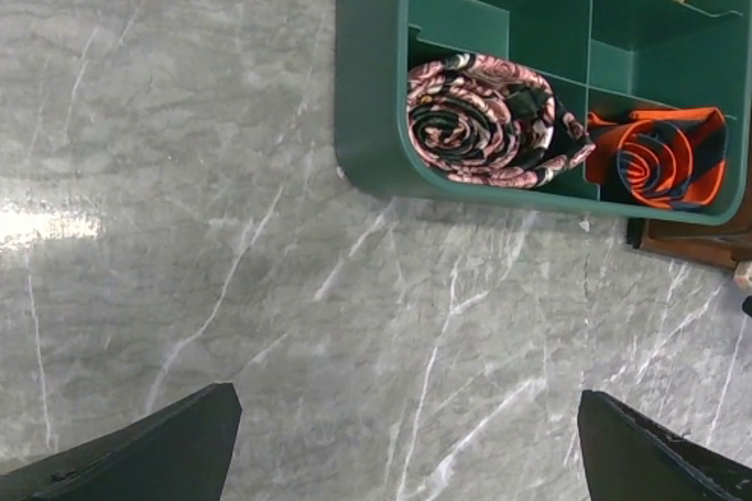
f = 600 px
Question: Is the organiser located at <617, 46> within a radius of 18 cm around the gripper fingertips? Return a boolean.
Answer: false

